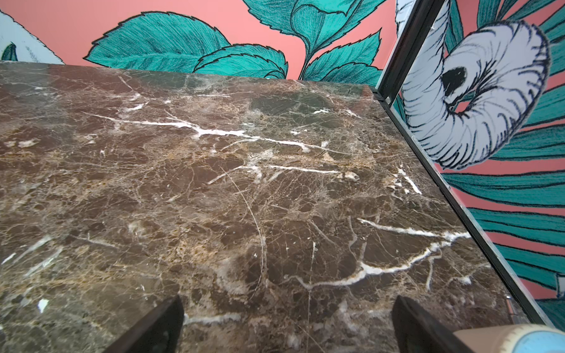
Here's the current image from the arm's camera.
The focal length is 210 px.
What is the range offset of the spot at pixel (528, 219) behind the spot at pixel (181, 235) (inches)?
1.7
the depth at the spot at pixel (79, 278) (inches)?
6.0
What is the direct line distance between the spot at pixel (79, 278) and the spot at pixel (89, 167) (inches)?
4.3
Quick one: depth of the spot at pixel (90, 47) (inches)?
14.2
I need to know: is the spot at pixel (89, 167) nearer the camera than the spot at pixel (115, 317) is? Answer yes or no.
No.
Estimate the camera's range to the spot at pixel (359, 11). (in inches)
14.3
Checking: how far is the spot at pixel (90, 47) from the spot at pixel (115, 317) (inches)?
16.1
